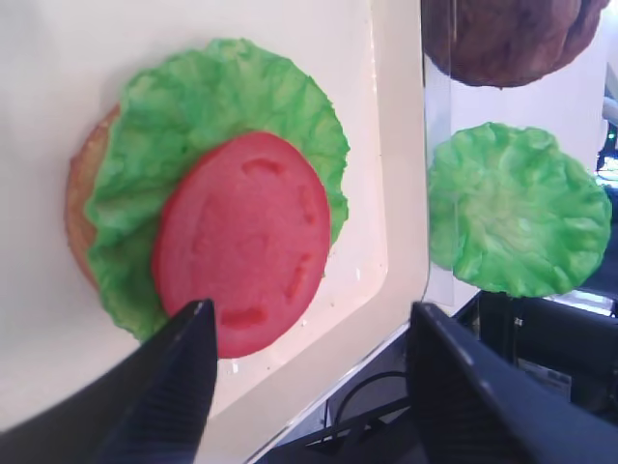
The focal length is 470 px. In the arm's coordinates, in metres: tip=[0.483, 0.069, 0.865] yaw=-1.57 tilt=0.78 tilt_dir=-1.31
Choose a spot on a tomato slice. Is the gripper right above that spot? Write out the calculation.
Tomato slice: at (242, 243)
Where the gripper would land: (201, 272)
Offset right in the image: about 0.017 m
Offset up in the image: about 0.007 m
Image right, in the arm's axes = (cos(yaw), sin(yaw)) = (cos(-1.57), sin(-1.57)) = (0.001, -1.000)
Image up, in the arm's axes = (-sin(yaw), cos(yaw)) = (1.000, 0.001)
Move = offset right * image right + offset up * image up = 0.017 * (0.001, -1.000) + 0.007 * (1.000, 0.001) = (0.007, -0.017) m
New position = tip + move = (0.483, 0.069) + (0.007, -0.017) = (0.490, 0.052) m
Distance to move = sqrt(0.007^2 + (-0.017)^2) = 0.018 m
Lined up (within 0.02 m)? 0.018 < 0.02, so yes
